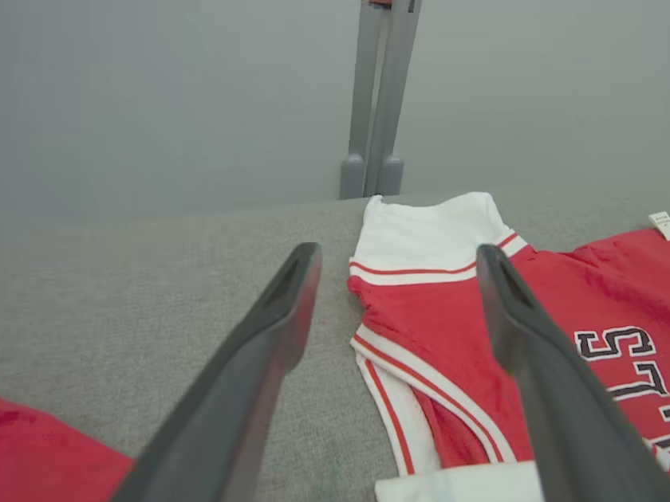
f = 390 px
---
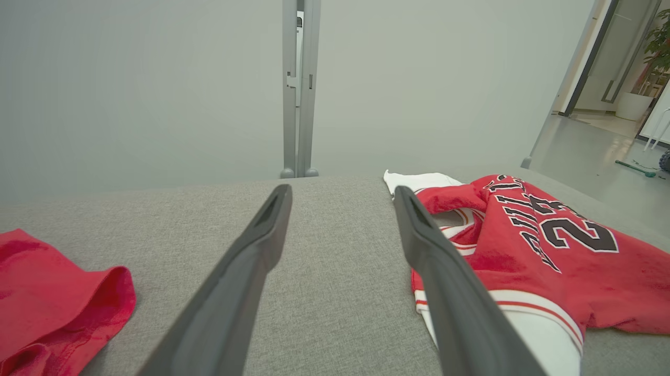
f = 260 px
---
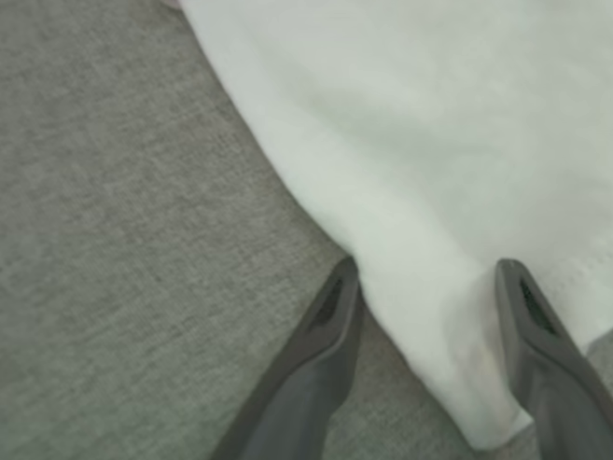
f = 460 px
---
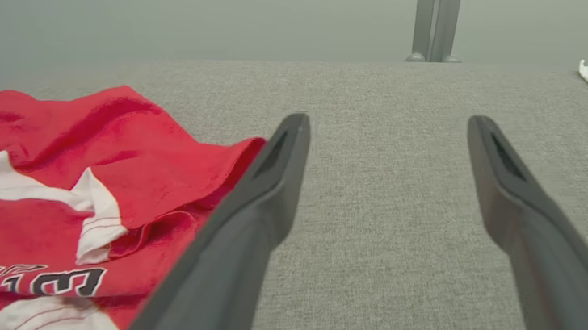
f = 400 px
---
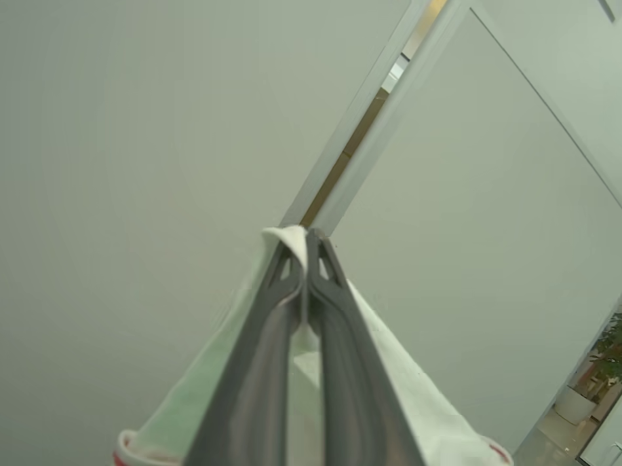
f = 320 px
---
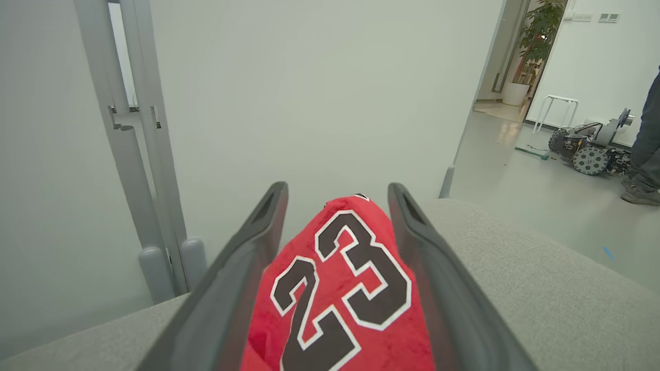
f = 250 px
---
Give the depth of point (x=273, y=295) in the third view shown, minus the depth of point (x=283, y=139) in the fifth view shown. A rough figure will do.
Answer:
-39 cm
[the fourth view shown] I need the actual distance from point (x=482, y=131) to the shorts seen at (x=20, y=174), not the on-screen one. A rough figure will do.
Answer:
28 cm
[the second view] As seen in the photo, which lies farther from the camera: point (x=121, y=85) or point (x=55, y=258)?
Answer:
point (x=121, y=85)
